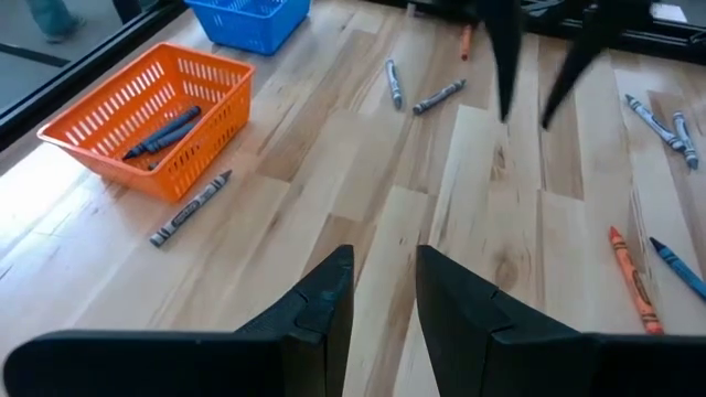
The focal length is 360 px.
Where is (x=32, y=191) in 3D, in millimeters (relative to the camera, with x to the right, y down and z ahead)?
(-286, -9, 313)

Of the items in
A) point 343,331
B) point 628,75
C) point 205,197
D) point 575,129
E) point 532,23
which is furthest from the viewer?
point 532,23

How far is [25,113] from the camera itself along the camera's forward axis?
0.35 metres

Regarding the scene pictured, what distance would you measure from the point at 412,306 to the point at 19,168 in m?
0.38

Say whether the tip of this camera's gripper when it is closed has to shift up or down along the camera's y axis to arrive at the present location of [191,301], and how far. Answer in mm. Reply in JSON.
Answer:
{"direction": "down", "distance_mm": 54}

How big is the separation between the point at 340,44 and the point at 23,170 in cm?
37.1

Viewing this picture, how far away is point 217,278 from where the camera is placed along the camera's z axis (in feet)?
0.89

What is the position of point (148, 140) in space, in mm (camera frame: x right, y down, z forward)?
(-201, -59, 345)

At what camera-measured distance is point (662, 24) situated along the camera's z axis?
1.654ft

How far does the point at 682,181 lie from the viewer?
1.153ft

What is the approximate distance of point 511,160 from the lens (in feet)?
1.18

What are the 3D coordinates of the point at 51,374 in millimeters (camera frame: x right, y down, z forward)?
(-30, 17, 35)

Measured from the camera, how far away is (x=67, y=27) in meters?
2.09

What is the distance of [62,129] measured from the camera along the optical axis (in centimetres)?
29.1

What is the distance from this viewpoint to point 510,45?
0.710ft

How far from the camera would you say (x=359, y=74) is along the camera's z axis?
0.44m

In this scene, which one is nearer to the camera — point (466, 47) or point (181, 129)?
point (181, 129)

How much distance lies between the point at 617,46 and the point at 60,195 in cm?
68.7

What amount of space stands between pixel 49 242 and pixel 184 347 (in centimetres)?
34.1

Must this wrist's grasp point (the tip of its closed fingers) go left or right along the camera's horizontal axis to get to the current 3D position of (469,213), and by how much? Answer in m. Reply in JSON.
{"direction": "right", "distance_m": 0.092}

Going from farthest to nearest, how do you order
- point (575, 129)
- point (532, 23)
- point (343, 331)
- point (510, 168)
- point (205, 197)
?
point (532, 23)
point (575, 129)
point (510, 168)
point (205, 197)
point (343, 331)

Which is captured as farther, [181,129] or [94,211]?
[181,129]

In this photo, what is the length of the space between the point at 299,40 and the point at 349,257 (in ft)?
1.50

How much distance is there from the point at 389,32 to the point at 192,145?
339 millimetres

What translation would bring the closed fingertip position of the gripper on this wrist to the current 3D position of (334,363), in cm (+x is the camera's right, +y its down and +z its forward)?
(-1.4, 1.1, -4.2)

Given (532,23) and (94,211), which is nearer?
(94,211)

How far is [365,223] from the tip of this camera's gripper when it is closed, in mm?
199
